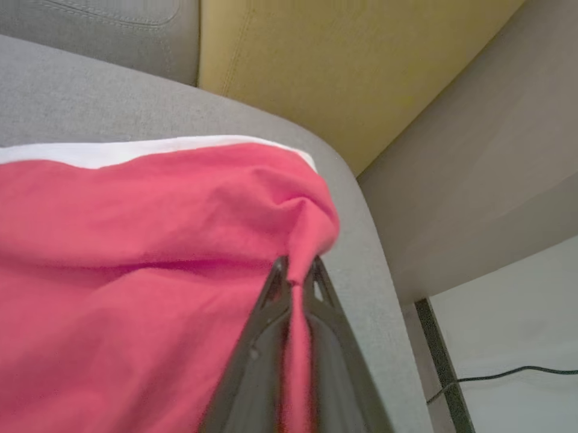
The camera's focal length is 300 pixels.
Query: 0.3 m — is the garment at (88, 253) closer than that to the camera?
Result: yep
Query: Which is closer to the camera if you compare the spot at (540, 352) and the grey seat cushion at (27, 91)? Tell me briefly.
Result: The grey seat cushion at (27, 91) is closest.
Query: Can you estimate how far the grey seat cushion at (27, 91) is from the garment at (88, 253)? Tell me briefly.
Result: My estimate is 0.151 m.
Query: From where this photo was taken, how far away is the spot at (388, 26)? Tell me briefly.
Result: I'd say 0.325 m.
